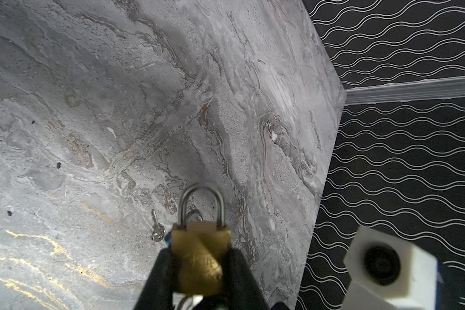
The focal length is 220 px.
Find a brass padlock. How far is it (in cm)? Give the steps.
Position in the image: (200, 240)
Opposite edges: (171, 237), (230, 240)
Size in pixels = √((230 - 171)² + (240 - 237)²) = 59 px
True size ≈ 2.4 cm
Distance = focal length · true size / size in pixels = 220 · 2.4 / 59 = 8.9 cm
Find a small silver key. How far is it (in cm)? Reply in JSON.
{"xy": [157, 228], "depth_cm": 29.5}
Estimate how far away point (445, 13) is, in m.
0.46
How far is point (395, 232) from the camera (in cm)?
50.9
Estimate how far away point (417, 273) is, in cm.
11.0
